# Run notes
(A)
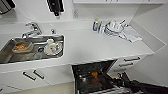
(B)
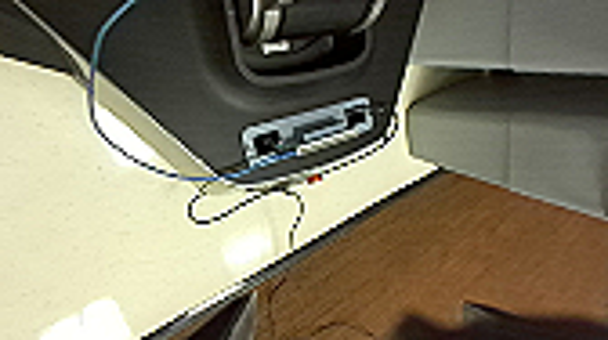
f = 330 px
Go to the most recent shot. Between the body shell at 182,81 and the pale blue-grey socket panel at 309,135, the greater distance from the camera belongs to the pale blue-grey socket panel.
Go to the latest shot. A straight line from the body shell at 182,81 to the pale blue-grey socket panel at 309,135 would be 0.172 m long.
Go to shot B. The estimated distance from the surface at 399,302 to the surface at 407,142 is 0.655 m.
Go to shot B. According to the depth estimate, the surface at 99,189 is 0.671 m from the camera.
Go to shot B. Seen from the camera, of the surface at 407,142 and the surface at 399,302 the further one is the surface at 399,302.
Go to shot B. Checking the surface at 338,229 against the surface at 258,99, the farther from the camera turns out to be the surface at 338,229.
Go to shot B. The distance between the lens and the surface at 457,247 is 1.497 m.
